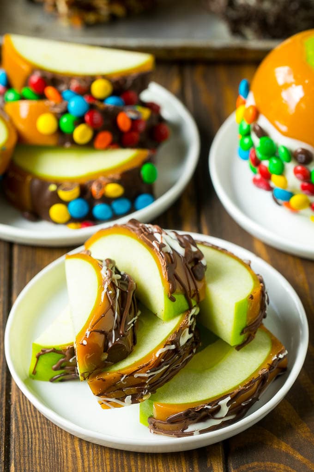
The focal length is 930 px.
Q1. The candy-covered apple slice seen at <214, 387>: how long?
A1. around 0.075 m

Q2. How much jaw opening does the stack of apple slices seen at <166, 329> require?
A2. around 0.109 m

Q3. Would the small white plate seen at <124, 419> go between two walls 0.4 m apart?
A3. yes

Q4. how big is the green apple slice seen at <77, 57> lengthwise
A4. around 0.094 m

Q5. Tell me the distance between the camera and the stack of apple slices seen at <166, 329>.
A5. around 0.444 m

